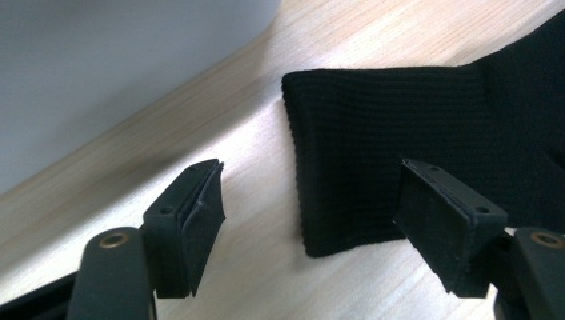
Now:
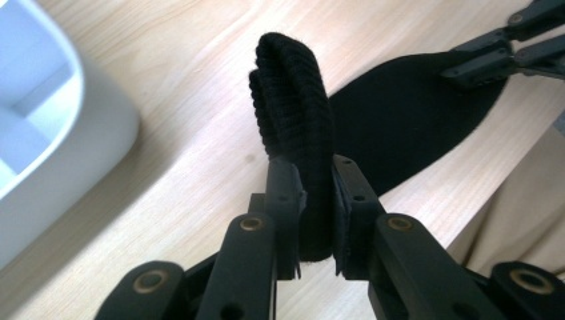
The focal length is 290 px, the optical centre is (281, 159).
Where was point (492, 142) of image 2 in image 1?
out of view
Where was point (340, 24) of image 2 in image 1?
out of view
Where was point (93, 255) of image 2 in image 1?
hidden
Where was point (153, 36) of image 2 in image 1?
out of view
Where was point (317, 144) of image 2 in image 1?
moved
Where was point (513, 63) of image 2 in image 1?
moved
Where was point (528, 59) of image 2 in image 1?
out of view
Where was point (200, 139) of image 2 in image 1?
[352, 47]
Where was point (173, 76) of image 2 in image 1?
out of view
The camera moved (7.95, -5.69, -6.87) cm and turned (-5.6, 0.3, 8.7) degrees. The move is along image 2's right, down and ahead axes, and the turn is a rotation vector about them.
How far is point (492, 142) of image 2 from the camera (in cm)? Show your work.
Same point in image 1: out of view, so can't triangulate
Depth by eye ≈ 23.1 cm
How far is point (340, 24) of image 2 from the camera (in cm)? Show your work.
Same point in image 1: out of view, so can't triangulate
Depth by eye ≈ 22.0 cm
